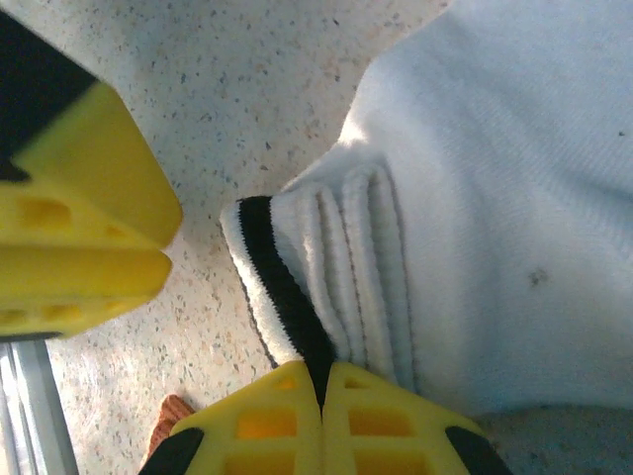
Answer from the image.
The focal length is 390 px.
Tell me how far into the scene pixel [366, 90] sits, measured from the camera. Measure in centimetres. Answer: 9.6 centimeters
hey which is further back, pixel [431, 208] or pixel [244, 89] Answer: pixel [244, 89]
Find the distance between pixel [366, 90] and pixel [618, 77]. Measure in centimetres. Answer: 5.1 centimeters
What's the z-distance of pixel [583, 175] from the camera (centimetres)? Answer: 7.4 centimeters
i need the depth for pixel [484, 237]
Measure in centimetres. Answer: 8.0 centimeters
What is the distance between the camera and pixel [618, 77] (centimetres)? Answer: 7.5 centimeters
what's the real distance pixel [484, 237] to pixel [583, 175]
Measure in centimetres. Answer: 2.1 centimeters
